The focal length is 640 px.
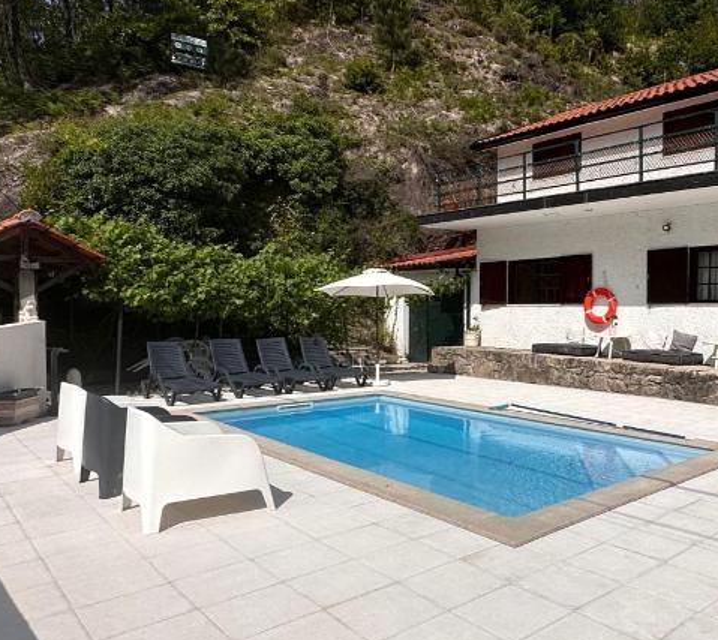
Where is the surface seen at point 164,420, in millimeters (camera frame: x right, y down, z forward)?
(-1760, 914, 5902)

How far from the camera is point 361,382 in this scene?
12858 millimetres

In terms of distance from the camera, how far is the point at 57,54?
24043 millimetres

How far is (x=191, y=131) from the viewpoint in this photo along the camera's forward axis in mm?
17421

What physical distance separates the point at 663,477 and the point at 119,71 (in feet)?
79.5

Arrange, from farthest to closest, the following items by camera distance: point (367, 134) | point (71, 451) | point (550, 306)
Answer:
point (367, 134), point (550, 306), point (71, 451)

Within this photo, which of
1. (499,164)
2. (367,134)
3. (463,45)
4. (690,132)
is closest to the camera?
(690,132)

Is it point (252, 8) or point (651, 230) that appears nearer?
point (651, 230)

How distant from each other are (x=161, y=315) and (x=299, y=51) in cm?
1971

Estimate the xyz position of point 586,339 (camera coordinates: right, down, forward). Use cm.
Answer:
(495, 42, 1366)

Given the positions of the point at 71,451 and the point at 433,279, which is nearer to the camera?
the point at 71,451

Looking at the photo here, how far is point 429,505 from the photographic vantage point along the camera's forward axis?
5.15 m

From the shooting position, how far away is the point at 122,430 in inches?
203

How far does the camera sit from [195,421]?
18.3 ft

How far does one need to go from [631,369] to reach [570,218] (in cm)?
411

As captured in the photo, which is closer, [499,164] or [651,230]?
[651,230]

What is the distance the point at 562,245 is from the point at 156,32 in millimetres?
18470

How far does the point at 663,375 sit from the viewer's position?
1089 cm

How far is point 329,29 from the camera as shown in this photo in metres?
30.1

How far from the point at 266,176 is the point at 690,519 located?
1654 cm

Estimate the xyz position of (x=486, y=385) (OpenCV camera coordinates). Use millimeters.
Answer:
(2662, 1366, 13153)

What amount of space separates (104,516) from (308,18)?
29.8 m

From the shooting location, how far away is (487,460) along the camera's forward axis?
25.6 ft
